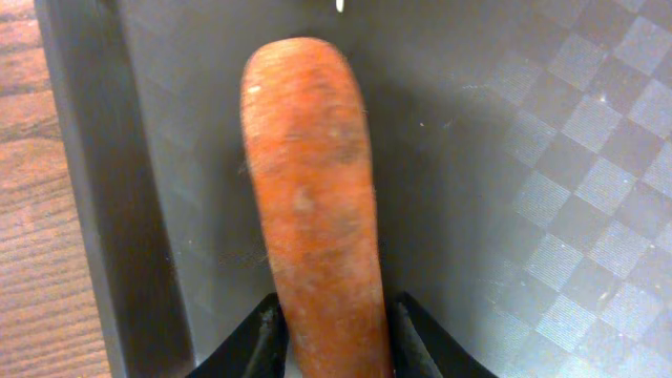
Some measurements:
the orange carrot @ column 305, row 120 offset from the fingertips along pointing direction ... 0.7 cm
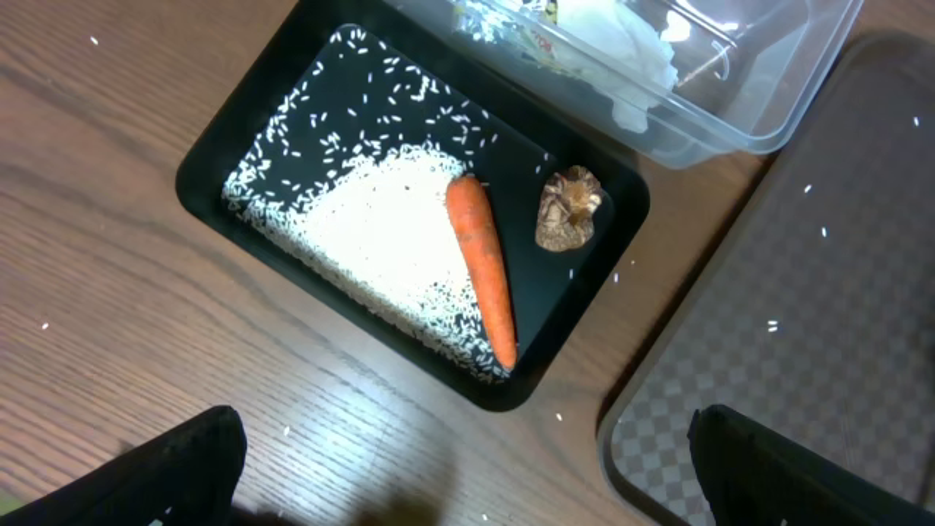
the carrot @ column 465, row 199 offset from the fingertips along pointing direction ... 24.1 cm
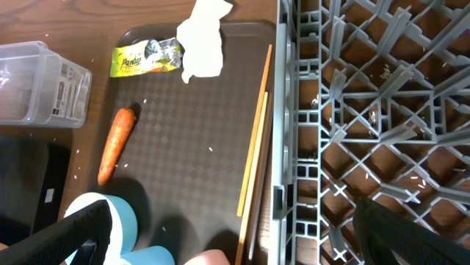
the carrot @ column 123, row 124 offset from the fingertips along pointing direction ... 27.5 cm
